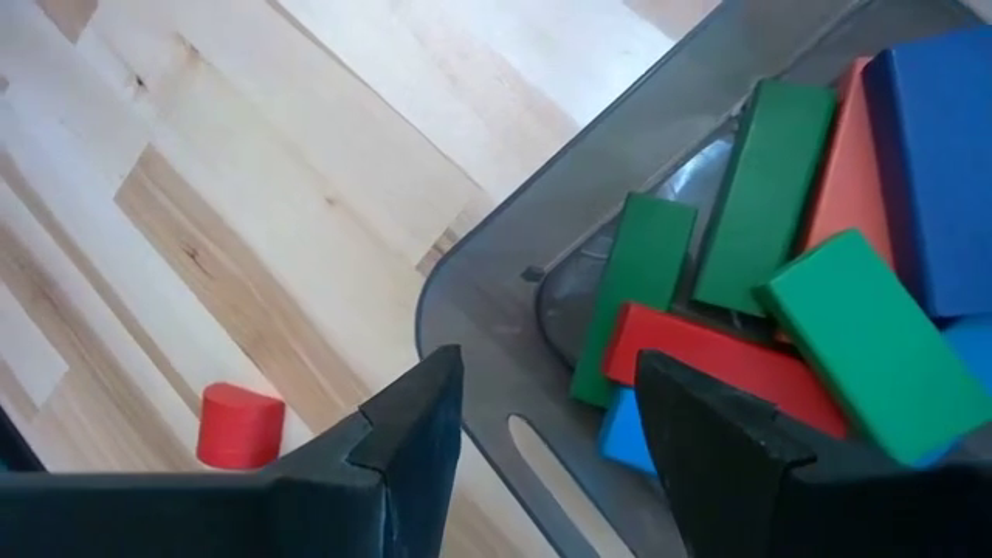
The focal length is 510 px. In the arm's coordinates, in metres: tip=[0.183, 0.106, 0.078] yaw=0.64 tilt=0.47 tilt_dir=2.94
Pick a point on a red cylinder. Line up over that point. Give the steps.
Red cylinder: pixel (241, 425)
Going straight down, the gripper lands at: (595, 334)
Gap right in the image ≈ -0.151 m
Gap up in the image ≈ -0.046 m
Image right, in the arm's axes = (cos(yaw), sin(yaw)) = (cos(0.64), sin(0.64)) = (0.802, 0.597)
Image up, in the arm's axes = (-sin(yaw), cos(yaw)) = (-0.597, 0.802)
Move = gap right · image right + gap up · image up = -0.151 · (0.802, 0.597) + (-0.046) · (-0.597, 0.802) = (-0.094, -0.127) m
Target = tip + move = (0.183, 0.106) + (-0.094, -0.127) = (0.089, -0.021) m
Distance to move = √((-0.094)² + (-0.127)²) = 0.158 m
Lined up before the move (within 0.02 m)? 0.158 ≥ 0.02, so no
